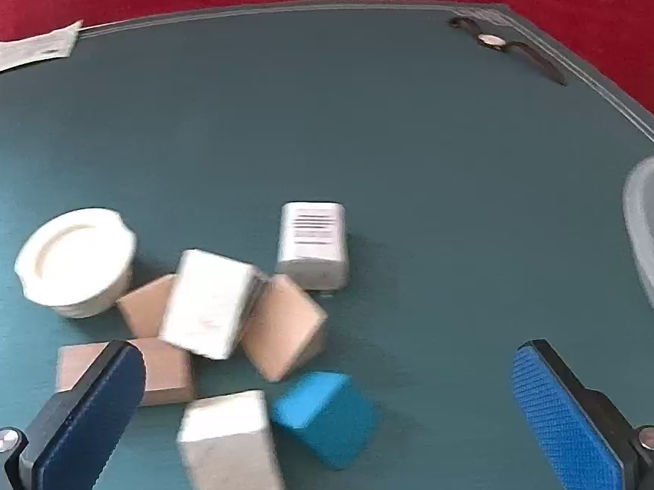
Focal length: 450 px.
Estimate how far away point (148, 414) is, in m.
0.16
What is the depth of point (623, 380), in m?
0.17
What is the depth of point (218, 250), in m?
0.24
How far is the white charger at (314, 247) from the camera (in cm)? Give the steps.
True size ~ 3.2 cm
Opposite edges: (278, 246), (347, 248)
Apparent size = sqrt((347 - 278)**2 + (248 - 246)**2) = 69 px
Depth = focal length * true size / apparent size = 450 * 3.2 / 69 = 20.9 cm
